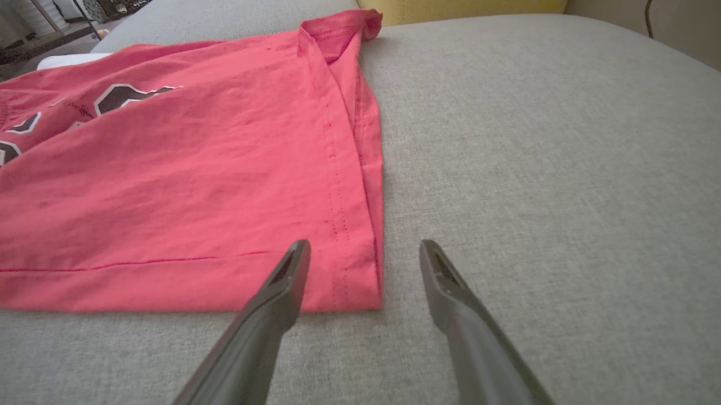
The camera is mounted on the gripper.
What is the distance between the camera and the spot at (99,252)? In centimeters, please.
12.7 centimeters
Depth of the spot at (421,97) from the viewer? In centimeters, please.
19.2 centimeters
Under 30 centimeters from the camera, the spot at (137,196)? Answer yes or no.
yes
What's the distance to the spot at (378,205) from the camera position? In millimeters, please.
136 millimeters
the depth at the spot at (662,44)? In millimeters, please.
268 millimeters
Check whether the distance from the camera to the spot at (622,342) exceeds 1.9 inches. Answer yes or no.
yes
